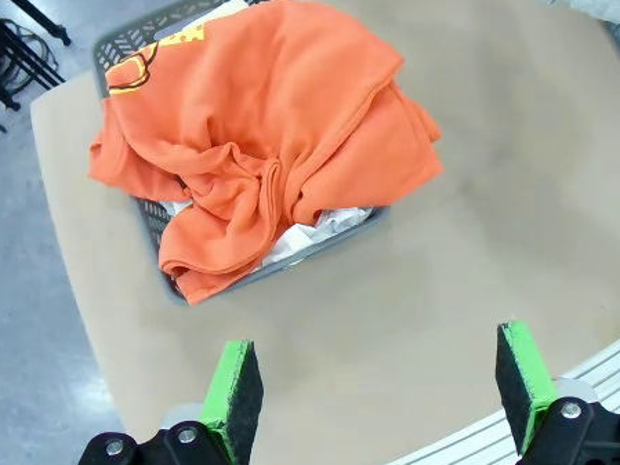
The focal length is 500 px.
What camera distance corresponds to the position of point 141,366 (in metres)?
0.557

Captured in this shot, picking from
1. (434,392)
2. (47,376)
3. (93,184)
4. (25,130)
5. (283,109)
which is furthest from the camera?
(25,130)

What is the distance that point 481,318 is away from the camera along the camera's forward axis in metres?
0.556

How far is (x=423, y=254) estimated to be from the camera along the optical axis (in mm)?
567

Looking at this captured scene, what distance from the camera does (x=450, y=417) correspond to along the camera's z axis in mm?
543

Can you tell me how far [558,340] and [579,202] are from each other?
0.581 ft

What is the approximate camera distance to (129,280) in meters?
0.570

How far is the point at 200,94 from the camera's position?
1.388 feet

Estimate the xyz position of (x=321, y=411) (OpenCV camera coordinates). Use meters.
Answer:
(0.010, 0.205, 0.547)

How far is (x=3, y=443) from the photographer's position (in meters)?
1.375

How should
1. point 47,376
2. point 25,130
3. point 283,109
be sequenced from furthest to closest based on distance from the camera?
point 25,130 > point 47,376 > point 283,109

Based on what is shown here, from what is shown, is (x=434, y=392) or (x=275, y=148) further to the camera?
(x=434, y=392)

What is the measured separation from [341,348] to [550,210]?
0.305m

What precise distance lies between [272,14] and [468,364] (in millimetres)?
432

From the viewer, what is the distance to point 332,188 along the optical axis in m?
0.416

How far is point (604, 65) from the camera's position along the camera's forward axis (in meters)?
0.594

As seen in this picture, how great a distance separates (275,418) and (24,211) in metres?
1.330

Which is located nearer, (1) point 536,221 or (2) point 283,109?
(2) point 283,109

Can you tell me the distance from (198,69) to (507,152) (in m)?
0.383

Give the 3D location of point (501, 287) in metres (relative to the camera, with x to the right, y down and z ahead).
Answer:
(0.225, 0.068, 0.560)

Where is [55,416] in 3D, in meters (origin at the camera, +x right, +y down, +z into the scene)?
(-0.816, 0.591, 1.389)

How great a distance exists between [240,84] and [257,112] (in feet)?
0.096

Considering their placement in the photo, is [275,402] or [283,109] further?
[275,402]
